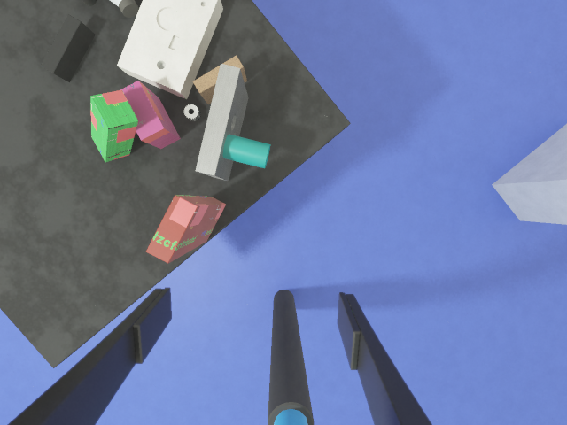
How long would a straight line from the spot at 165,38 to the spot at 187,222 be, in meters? Approx. 0.367 m.
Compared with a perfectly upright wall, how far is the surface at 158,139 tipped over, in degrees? Approx. 0 deg.
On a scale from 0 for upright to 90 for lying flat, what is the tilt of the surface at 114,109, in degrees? Approx. 57 deg.
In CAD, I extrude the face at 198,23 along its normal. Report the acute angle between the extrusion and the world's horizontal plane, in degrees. Approx. 90 deg.
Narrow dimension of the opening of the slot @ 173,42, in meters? Approx. 0.011 m.
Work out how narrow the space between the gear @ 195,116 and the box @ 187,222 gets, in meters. Approx. 0.146 m.
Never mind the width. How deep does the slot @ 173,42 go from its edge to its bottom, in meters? Approx. 0.005 m.
